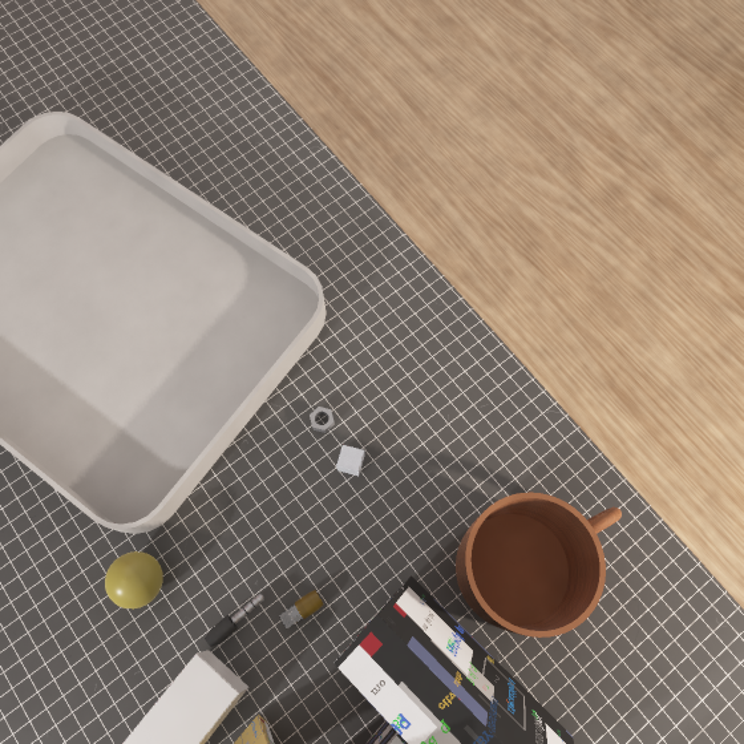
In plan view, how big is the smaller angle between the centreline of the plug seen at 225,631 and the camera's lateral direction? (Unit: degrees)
40°
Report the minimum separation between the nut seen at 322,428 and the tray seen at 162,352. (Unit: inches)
1.7 inches
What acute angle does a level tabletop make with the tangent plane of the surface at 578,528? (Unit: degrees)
88°
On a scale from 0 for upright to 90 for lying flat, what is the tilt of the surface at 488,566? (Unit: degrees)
90°
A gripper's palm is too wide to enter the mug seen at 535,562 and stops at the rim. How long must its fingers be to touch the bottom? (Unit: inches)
2.9 inches
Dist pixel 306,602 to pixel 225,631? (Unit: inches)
2.6 inches
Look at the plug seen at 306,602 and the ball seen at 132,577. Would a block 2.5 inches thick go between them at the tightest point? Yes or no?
yes
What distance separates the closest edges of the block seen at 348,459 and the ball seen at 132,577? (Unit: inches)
6.3 inches
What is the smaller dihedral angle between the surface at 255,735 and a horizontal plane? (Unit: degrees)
67°
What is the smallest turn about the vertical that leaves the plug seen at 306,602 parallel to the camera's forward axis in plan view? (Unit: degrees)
57°
